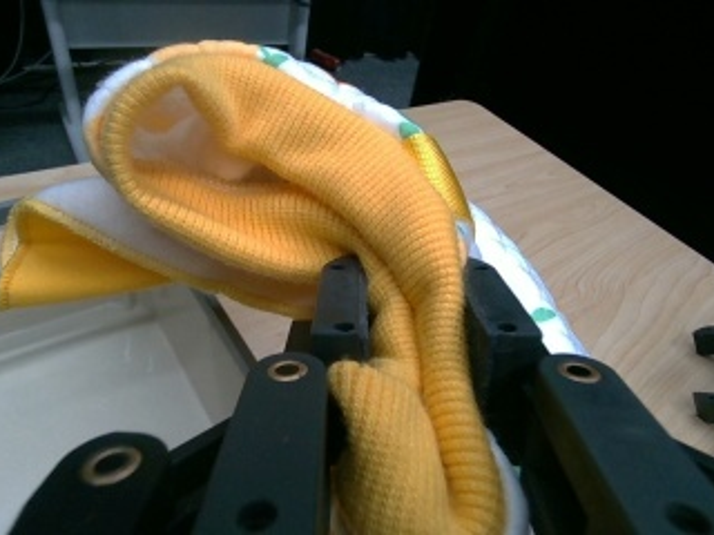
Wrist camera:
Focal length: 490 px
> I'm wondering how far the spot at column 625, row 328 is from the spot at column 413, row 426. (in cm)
38.3
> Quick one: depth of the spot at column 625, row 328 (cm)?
39.1
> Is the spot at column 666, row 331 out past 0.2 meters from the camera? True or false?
true
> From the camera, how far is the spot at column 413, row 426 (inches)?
2.8
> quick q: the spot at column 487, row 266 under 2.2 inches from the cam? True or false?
false
